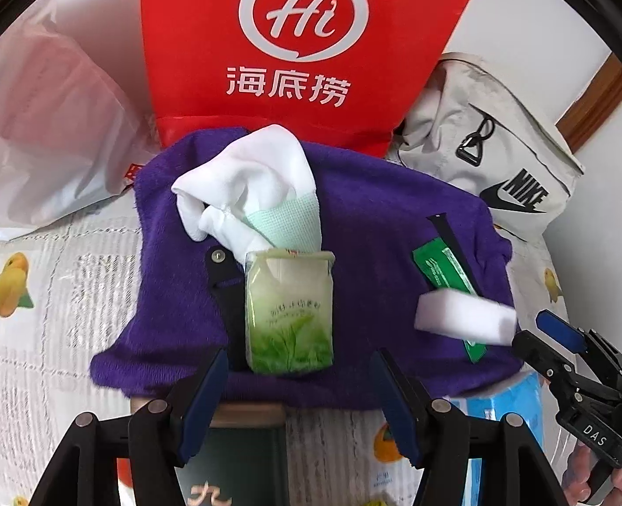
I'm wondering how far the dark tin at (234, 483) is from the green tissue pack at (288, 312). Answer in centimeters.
10.0 centimeters
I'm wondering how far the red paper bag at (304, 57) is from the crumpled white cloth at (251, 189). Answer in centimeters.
11.0 centimeters
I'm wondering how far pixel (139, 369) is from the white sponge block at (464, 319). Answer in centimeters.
21.2 centimeters
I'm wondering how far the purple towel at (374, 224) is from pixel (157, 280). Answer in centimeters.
19.3 centimeters
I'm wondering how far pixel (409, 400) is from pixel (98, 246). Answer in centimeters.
24.2 centimeters
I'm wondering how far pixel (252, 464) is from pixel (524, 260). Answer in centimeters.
44.3 centimeters
